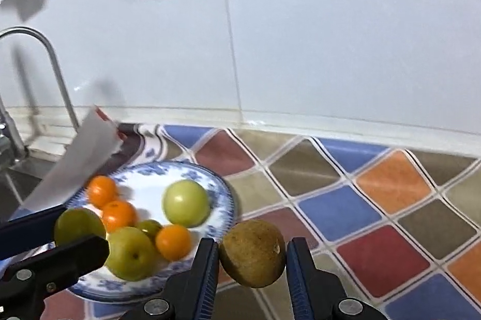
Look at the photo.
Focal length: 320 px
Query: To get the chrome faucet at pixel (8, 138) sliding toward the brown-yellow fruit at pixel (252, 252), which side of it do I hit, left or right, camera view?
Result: Left
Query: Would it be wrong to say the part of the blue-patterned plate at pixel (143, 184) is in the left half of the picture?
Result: No
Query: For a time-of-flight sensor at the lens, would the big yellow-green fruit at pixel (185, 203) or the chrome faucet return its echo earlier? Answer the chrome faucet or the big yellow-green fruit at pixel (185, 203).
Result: The big yellow-green fruit
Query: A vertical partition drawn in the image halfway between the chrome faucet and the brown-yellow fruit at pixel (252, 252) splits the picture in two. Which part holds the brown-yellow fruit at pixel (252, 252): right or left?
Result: Right
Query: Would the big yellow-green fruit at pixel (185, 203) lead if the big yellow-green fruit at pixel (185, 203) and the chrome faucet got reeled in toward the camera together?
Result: Yes
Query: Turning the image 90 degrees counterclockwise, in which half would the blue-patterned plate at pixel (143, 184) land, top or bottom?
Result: Bottom
